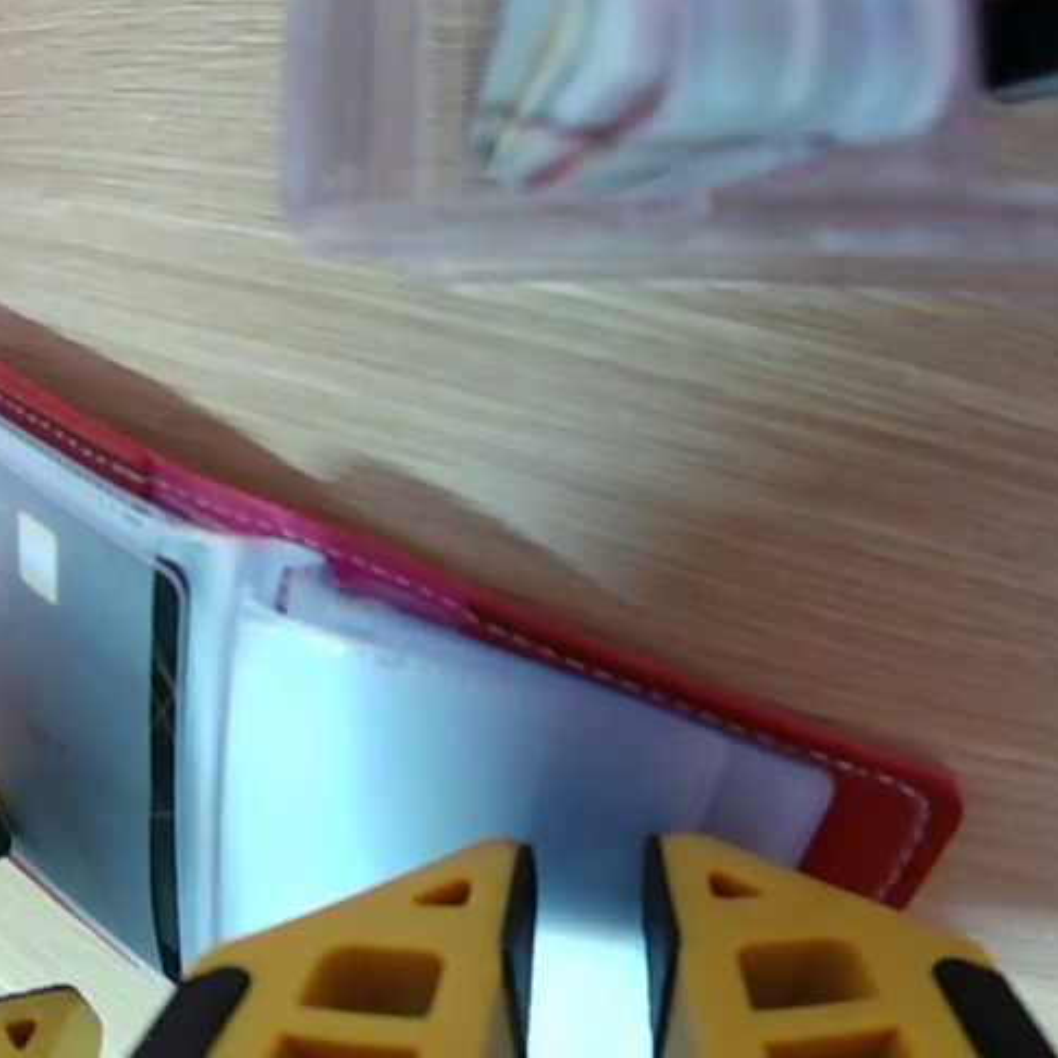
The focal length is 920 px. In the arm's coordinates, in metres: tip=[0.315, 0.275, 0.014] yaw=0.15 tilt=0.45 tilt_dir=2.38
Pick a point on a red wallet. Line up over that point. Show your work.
Red wallet: pixel (889, 821)
Spot straight below the gripper: (607, 856)
Error right in the picture ≈ 0.030 m
Error up in the picture ≈ 0.007 m
Picture right, in the arm's axes = (cos(yaw), sin(yaw)) = (cos(0.15), sin(0.15)) = (0.989, 0.149)
Picture up, in the arm's axes = (-sin(yaw), cos(yaw)) = (-0.149, 0.989)
Move = error right × picture right + error up × picture up = 0.030 × (0.989, 0.149) + 0.007 × (-0.149, 0.989) = (0.029, 0.011) m
Goal = tip + move = (0.315, 0.275) + (0.029, 0.011) = (0.344, 0.286) m
Length of the move = √(0.029² + 0.011²) = 0.031 m
Already lined up (within 0.02 m)? 0.031 ≥ 0.02, so no
